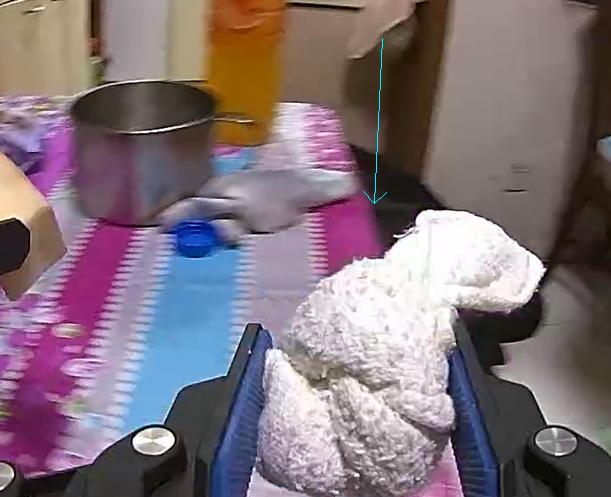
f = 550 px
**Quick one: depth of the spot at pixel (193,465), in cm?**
~7.7 cm

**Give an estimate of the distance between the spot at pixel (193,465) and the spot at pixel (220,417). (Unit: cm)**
~1.2 cm

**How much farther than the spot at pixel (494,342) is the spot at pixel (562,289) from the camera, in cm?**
~24.2 cm

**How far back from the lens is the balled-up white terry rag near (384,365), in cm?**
~9.8 cm

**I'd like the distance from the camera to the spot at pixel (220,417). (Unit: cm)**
~8.7 cm

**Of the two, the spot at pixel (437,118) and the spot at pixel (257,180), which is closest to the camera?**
The spot at pixel (257,180)

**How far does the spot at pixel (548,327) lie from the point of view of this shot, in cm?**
~150.5 cm

